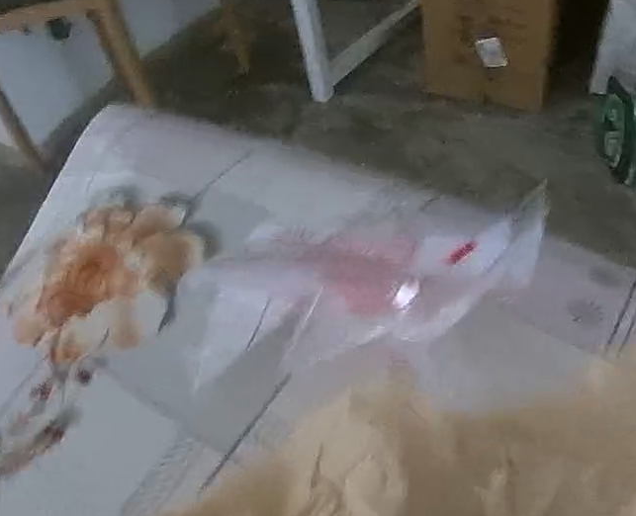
Operator: Give me the range from the camera to the spot at pixel (12, 128).
Robot: Around 1108 mm
Operator: What distance separates the spot at pixel (218, 212) from the camera?
Robot: Around 244 mm
Operator: Can you tell me which is farther away, the spot at pixel (135, 75) or the spot at pixel (336, 232)?
Robot: The spot at pixel (135, 75)
Operator: Tell me how far into the scene the spot at pixel (6, 148) sits, measured from the camera.
Robot: Around 1363 mm
Operator: Looking at this photo, is the spot at pixel (148, 254) farther from the camera than the spot at pixel (343, 358)? Return a boolean.
Robot: True
